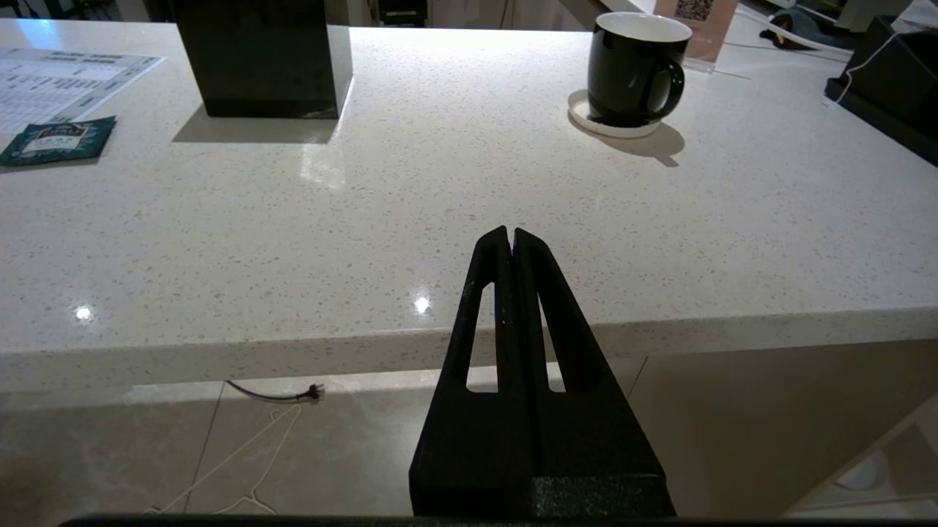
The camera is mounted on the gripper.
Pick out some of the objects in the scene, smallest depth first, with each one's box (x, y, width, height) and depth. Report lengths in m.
- green tea bag packet: [0, 116, 116, 50], 0.405 m
- black box: [173, 0, 179, 119], 0.435 m
- black mug: [588, 12, 104, 115], 0.443 m
- white coaster: [568, 89, 92, 49], 0.513 m

